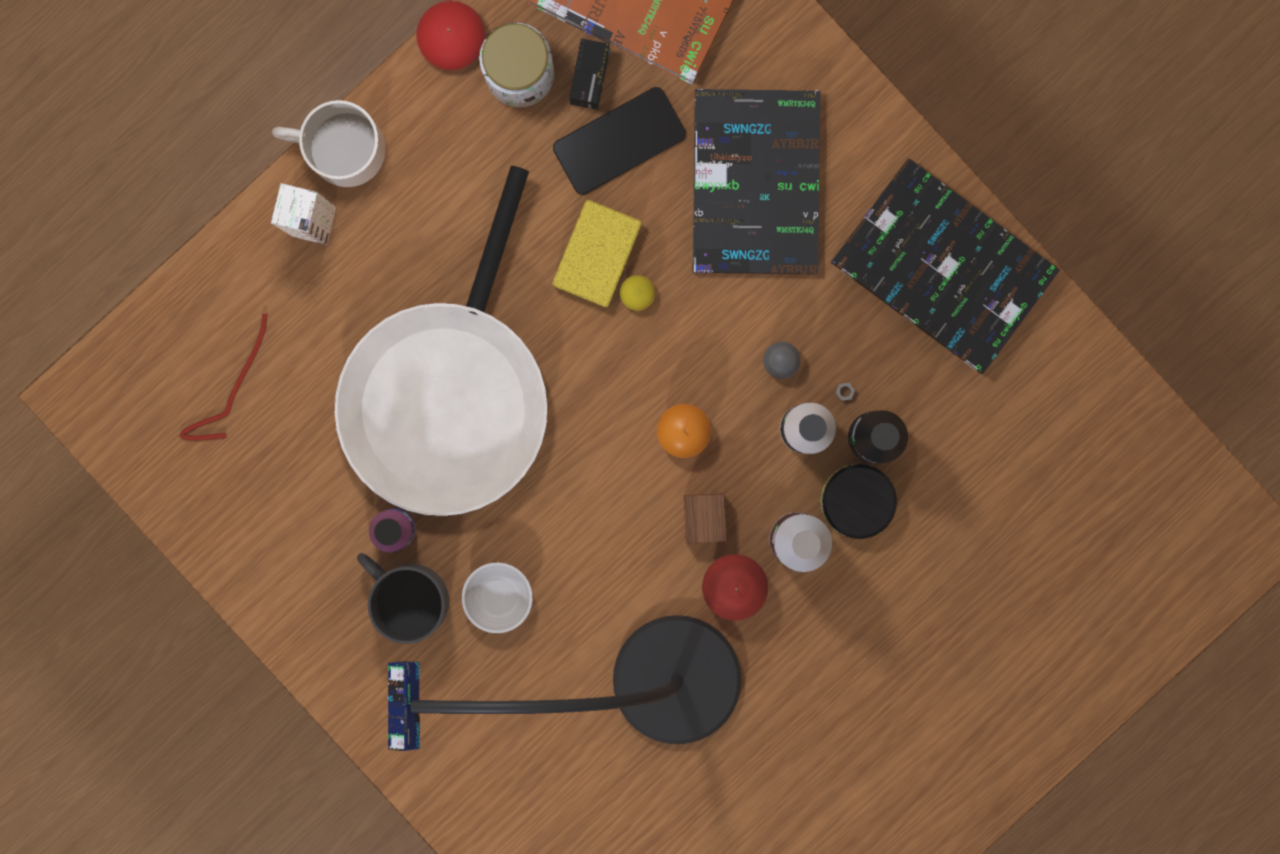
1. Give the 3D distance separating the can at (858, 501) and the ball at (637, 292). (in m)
0.34
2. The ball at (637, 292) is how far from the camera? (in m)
3.36
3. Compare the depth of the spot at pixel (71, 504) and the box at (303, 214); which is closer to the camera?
box at (303, 214)
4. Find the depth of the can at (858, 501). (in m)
3.36
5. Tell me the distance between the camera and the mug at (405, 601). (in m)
3.39
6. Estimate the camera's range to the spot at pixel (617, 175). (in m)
3.39
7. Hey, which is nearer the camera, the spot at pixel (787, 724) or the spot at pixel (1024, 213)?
spot at pixel (787, 724)
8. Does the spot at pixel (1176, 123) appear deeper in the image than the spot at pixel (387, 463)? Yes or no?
Yes
